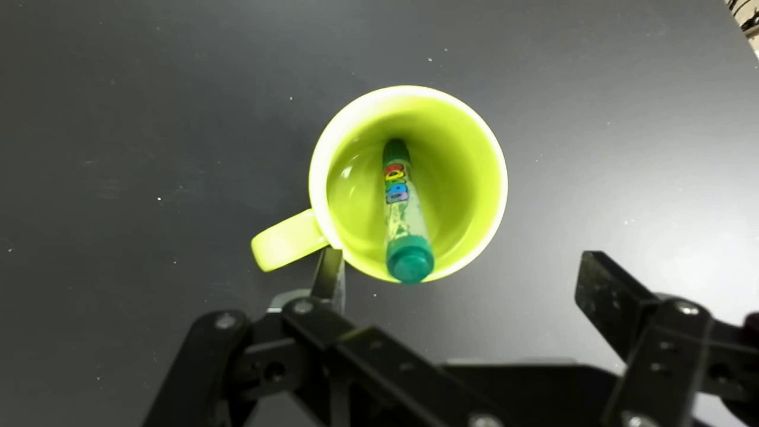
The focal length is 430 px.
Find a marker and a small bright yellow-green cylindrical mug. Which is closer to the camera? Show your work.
Marker: pixel (407, 239), depth ≈ 17.2 cm
Small bright yellow-green cylindrical mug: pixel (412, 113), depth ≈ 20.7 cm
Comparison: 17.2 < 20.7
Closer: marker
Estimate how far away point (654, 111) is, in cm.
30.7
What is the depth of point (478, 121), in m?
0.187
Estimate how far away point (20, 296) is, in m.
0.258
